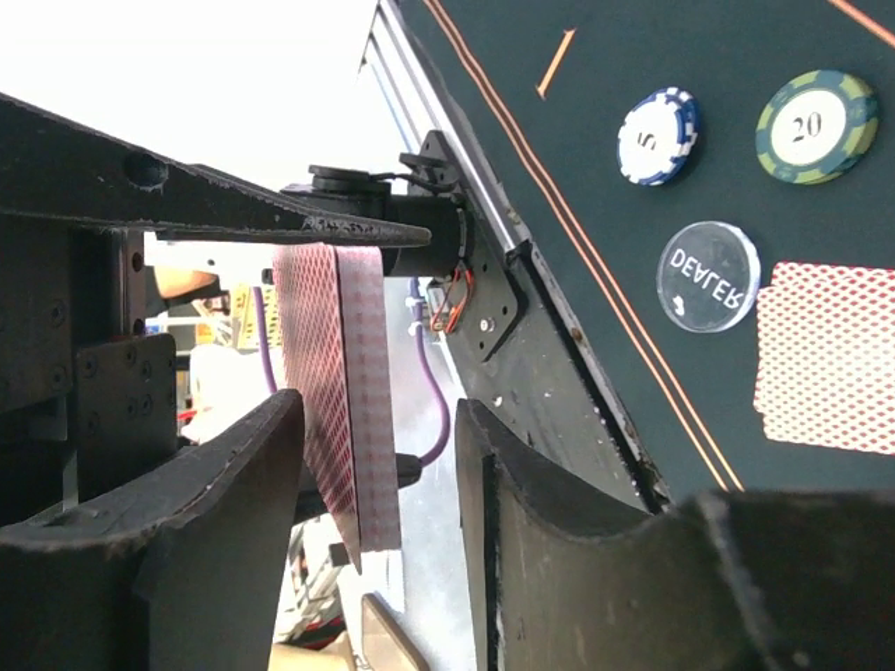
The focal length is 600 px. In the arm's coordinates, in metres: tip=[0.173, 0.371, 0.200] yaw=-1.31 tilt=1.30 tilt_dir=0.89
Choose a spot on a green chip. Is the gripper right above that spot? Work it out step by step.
Green chip: pixel (815, 125)
Where the gripper would land: (376, 404)
Offset right in the image ~ 0.002 m
Offset up in the image ~ 0.095 m
Image right, in the arm's axes = (cos(yaw), sin(yaw)) = (cos(-1.31), sin(-1.31)) = (0.258, -0.966)
Image up, in the arm's axes = (-sin(yaw), cos(yaw)) = (0.966, 0.258)
Move = offset right * image right + offset up * image up = 0.002 * (0.258, -0.966) + 0.095 * (0.966, 0.258) = (0.092, 0.023) m
New position = tip + move = (0.173, 0.371) + (0.092, 0.023) = (0.265, 0.394) m
Length of the move = sqrt(0.092**2 + 0.023**2) = 0.095 m
Lined up (within 0.02 m)? 0.095 >= 0.02, so no
